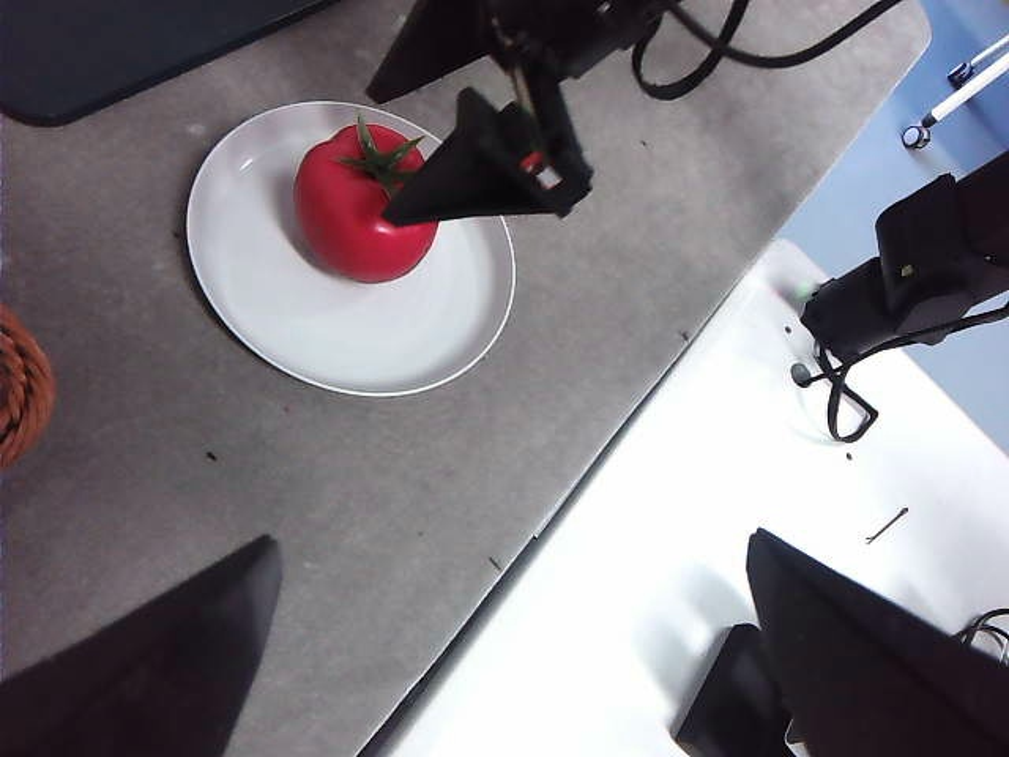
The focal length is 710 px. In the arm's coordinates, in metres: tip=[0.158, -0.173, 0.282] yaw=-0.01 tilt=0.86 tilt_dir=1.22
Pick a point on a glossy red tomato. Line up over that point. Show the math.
Glossy red tomato: pixel (363, 205)
Where the gripper would land: (325, 661)
Gap right in the image ≈ -0.013 m, after correcting for the viewing angle (in raw pixels, the point is right of the landing spot)
Gap up in the image ≈ 0.212 m
Image right, in the arm's axes = (cos(yaw), sin(yaw)) = (cos(-0.01), sin(-0.01)) = (1.000, -0.010)
Image up, in the arm's axes = (-sin(yaw), cos(yaw)) = (0.010, 1.000)
Move = gap right × image right + gap up × image up = -0.013 × (1.000, -0.010) + 0.212 × (0.010, 1.000) = (-0.011, 0.212) m
New position = tip + move = (0.158, -0.173) + (-0.011, 0.212) = (0.147, 0.039) m
Length of the move = √((-0.011)² + 0.212²) = 0.212 m
Lined up before the move (within 0.02 m)? 0.212 ≥ 0.02, so no
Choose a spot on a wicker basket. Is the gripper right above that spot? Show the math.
Wicker basket: pixel (14, 387)
Where the gripper would land: (325, 661)
Gap right in the image ≈ -0.136 m
Gap up in the image ≈ 0.091 m
Image right, in the arm's axes = (cos(yaw), sin(yaw)) = (cos(-0.01), sin(-0.01)) = (1.000, -0.010)
Image up, in the arm's axes = (-sin(yaw), cos(yaw)) = (0.010, 1.000)
Move = gap right × image right + gap up × image up = -0.136 × (1.000, -0.010) + 0.091 × (0.010, 1.000) = (-0.135, 0.092) m
New position = tip + move = (0.158, -0.173) + (-0.135, 0.092) = (0.023, -0.081) m
Length of the move = √((-0.135)² + 0.092²) = 0.163 m
Lined up (within 0.02 m)? 0.163 ≥ 0.02, so no
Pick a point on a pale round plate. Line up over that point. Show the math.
Pale round plate: pixel (347, 322)
Where the gripper would land: (325, 661)
Gap right in the image ≈ -0.009 m, after correcting for the viewing angle (in raw pixels, the point is right of the landing spot)
Gap up in the image ≈ 0.177 m
Image right, in the arm's axes = (cos(yaw), sin(yaw)) = (cos(-0.01), sin(-0.01)) = (1.000, -0.010)
Image up, in the arm's axes = (-sin(yaw), cos(yaw)) = (0.010, 1.000)
Move = gap right × image right + gap up × image up = -0.009 × (1.000, -0.010) + 0.177 × (0.010, 1.000) = (-0.007, 0.177) m
New position = tip + move = (0.158, -0.173) + (-0.007, 0.177) = (0.151, 0.004) m
Length of the move = √((-0.007)² + 0.177²) = 0.177 m
Lined up before the move (within 0.02 m)? 0.177 ≥ 0.02, so no
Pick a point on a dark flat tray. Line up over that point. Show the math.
Dark flat tray: pixel (95, 48)
Where the gripper would land: (325, 661)
Gap right in the image ≈ -0.160 m
Gap up in the image ≈ 0.309 m
Image right, in the arm's axes = (cos(yaw), sin(yaw)) = (cos(-0.01), sin(-0.01)) = (1.000, -0.010)
Image up, in the arm's axes = (-sin(yaw), cos(yaw)) = (0.010, 1.000)
Move = gap right × image right + gap up × image up = -0.160 × (1.000, -0.010) + 0.309 × (0.010, 1.000) = (-0.157, 0.311) m
New position = tip + move = (0.158, -0.173) + (-0.157, 0.311) = (0.001, 0.138) m
Length of the move = √((-0.157)² + 0.311²) = 0.348 m
Lined up before the move (within 0.02 m)? 0.348 ≥ 0.02, so no
